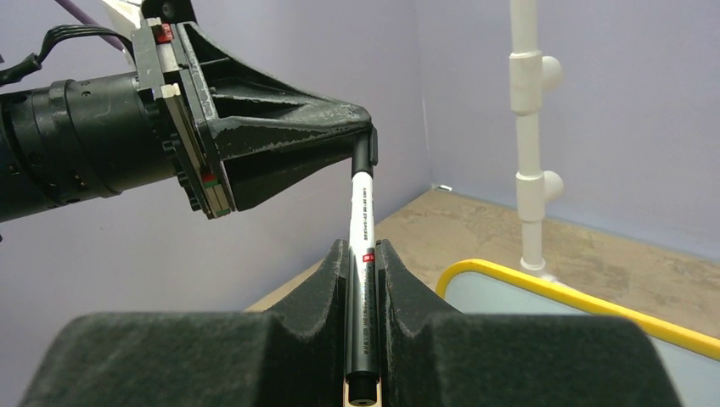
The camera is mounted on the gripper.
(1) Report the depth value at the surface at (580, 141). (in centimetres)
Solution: 62.4 cm
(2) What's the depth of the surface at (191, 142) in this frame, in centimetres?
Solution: 16.2 cm
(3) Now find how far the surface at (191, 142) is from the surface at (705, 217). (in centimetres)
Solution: 69.1 cm
